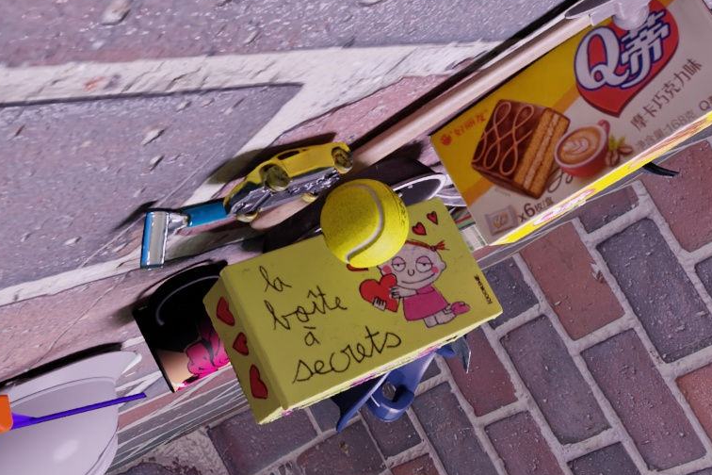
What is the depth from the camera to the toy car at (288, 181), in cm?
57.0
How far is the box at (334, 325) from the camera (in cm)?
71.4
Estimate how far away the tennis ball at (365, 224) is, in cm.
64.5
